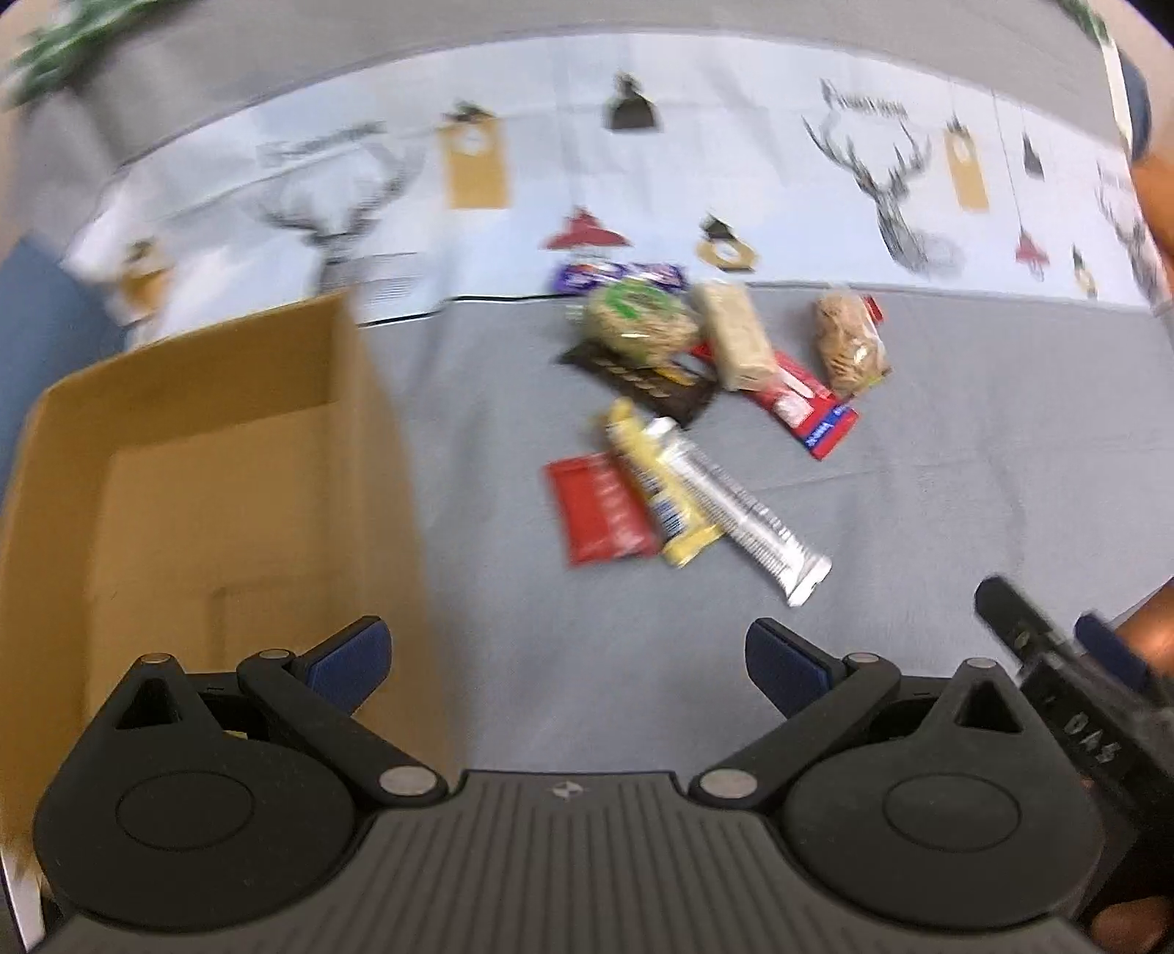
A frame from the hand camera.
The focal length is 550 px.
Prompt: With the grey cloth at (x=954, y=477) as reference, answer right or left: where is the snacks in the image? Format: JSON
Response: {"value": "left"}

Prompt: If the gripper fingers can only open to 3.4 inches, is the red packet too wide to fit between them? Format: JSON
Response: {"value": false}

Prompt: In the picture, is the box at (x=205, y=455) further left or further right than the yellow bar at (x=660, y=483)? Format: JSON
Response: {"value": "left"}

